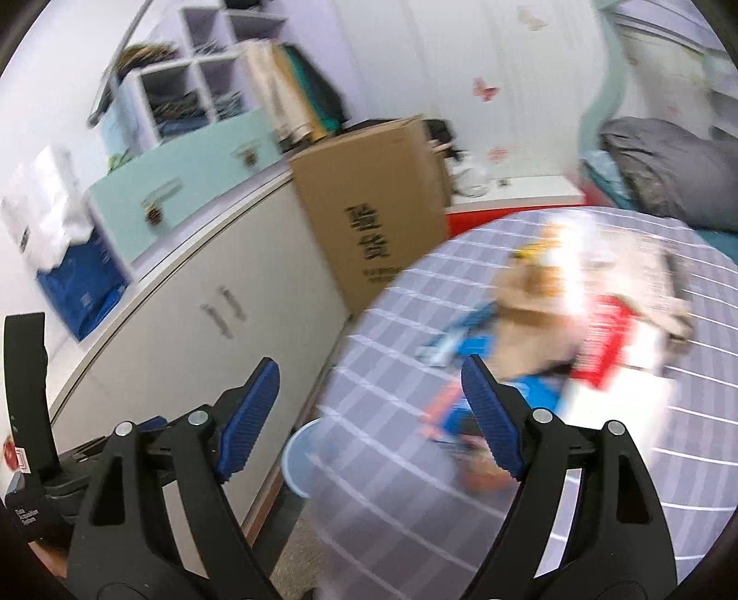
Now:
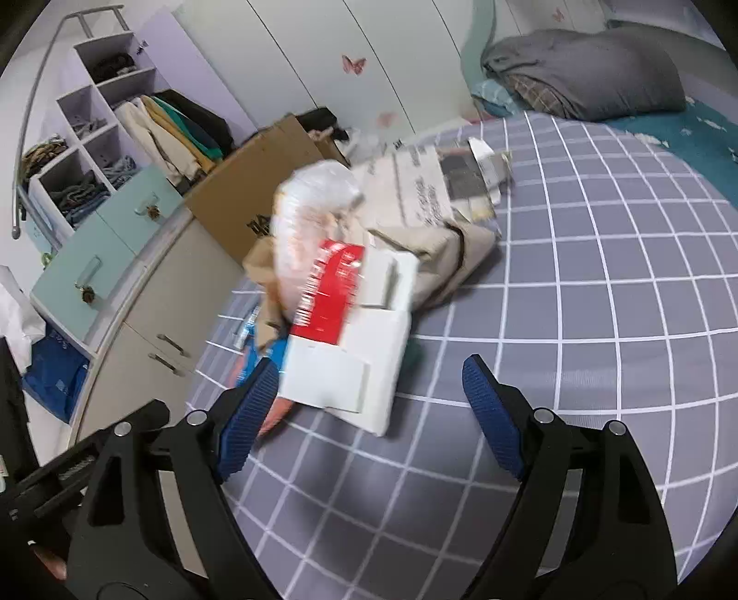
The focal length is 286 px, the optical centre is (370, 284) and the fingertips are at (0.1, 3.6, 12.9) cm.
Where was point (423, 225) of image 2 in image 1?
[657, 309]
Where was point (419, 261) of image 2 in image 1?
[666, 341]
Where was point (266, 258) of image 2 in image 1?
[529, 282]
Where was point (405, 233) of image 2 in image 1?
[652, 312]
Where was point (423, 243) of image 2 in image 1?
[670, 327]
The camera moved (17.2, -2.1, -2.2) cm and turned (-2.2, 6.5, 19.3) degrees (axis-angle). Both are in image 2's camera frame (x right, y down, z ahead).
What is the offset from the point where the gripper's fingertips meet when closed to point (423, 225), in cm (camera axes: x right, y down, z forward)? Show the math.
Same point in image 1: (657, 309)
Lens distortion: too large to triangulate
Depth ≈ 18.7 cm
Right of the camera ≈ 3.6 cm
Down from the camera ≈ -4.0 cm
From the fingertips = (right, down, depth) − fingertips = (3.6, -4.0, 18.7) − (0.1, 3.6, 12.9) = (3.5, -7.6, 5.8) cm
Between the fingers? no
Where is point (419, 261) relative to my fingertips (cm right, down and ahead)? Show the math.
Same point in image 1: (666, 341)
Lens distortion: too large to triangulate
Depth ≈ 15.7 cm
Right of the camera = (x − centre x) × depth ÷ focal length = (419 − 370) × 15.7 ÷ 286 = 2.7 cm
Down from the camera = (y − centre y) × depth ÷ focal length = (261 − 284) × 15.7 ÷ 286 = -1.3 cm
From the fingertips = (right, down, depth) − fingertips = (2.7, -1.3, 15.7) − (0.1, 3.6, 12.9) = (2.6, -4.9, 2.8) cm
Between the fingers? no
